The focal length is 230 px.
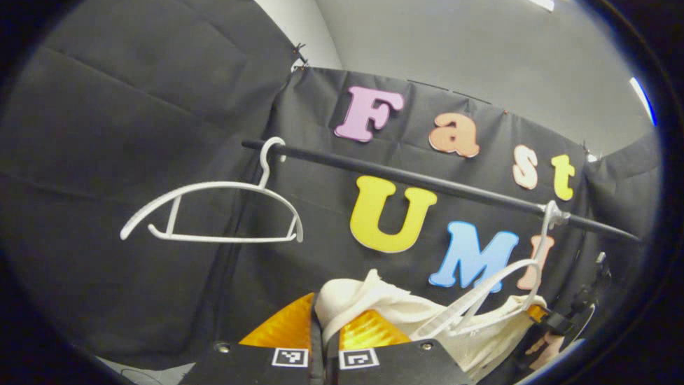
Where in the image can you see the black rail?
[437, 185]

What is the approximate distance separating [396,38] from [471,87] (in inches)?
41.62

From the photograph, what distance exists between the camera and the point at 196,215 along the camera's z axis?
732 mm

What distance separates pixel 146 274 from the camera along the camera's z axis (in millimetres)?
529

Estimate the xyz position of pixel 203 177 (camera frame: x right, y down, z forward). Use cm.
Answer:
(-53.6, -6.0, 74.6)

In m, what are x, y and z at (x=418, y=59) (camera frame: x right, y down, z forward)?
(0.859, -1.593, 1.906)

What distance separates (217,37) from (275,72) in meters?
0.404

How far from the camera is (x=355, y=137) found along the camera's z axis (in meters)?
0.938

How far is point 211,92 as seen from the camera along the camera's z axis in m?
0.670

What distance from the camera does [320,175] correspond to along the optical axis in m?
0.888

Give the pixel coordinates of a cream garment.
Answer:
(398, 313)

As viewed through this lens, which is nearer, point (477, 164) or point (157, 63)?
point (157, 63)

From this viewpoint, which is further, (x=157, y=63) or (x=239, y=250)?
(x=239, y=250)

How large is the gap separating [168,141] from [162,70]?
29.2 cm

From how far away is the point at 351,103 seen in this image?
96.9 cm

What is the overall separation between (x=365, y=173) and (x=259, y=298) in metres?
0.807

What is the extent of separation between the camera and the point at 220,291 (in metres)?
0.817

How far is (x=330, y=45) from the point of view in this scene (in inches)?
75.30

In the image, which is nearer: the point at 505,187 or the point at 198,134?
the point at 198,134

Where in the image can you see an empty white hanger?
(213, 211)
